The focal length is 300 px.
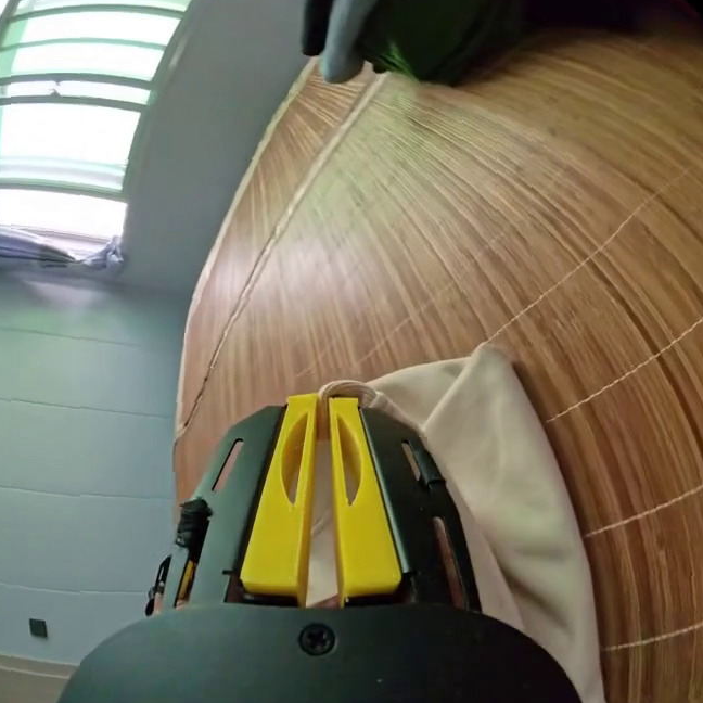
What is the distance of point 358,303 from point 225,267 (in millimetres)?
875

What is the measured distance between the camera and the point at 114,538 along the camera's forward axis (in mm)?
1138

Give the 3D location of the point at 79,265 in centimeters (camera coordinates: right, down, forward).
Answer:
(-218.9, -83.9, 182.7)

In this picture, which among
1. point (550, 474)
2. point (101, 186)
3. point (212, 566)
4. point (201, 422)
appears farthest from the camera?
point (101, 186)

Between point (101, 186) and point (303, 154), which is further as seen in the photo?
point (101, 186)

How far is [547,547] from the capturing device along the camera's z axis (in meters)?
0.123

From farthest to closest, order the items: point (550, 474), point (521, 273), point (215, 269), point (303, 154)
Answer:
point (215, 269)
point (303, 154)
point (521, 273)
point (550, 474)

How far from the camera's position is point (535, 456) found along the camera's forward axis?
0.490 feet

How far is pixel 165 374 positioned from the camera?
197.0cm

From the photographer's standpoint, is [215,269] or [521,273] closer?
[521,273]

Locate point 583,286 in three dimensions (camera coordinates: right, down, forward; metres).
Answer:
(0.147, -0.047, 0.161)

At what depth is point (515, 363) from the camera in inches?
7.55

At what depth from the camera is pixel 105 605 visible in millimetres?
864

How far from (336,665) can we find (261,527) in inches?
1.46

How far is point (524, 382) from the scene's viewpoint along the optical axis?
183mm

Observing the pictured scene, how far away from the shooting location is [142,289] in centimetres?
225.3

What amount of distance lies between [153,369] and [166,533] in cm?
118.5

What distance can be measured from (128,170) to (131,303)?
108.8 centimetres

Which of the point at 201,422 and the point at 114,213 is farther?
the point at 114,213

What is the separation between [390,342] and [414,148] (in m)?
0.243

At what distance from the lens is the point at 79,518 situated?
3.534 ft

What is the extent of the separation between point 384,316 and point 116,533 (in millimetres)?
1924

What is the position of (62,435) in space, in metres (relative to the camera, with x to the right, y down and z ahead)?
(-1.805, 0.431, 1.272)
